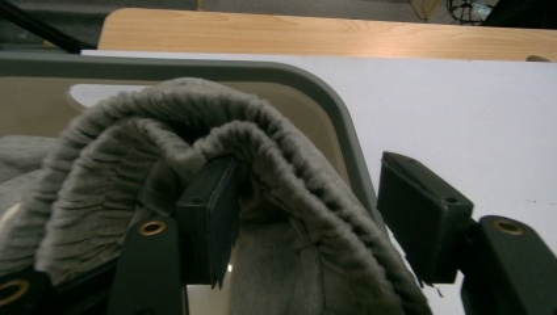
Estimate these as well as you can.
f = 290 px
Which of the surface at (206, 101) or the tray located at (197, 70) is the shorter distance from the camera?
The surface at (206, 101).
distance camera the cloth located at (104, 158)
9.6 centimetres.
Could you tell me how far apart the tray located at (197, 70) and the cloth located at (104, 158) really are?
6.6 centimetres.
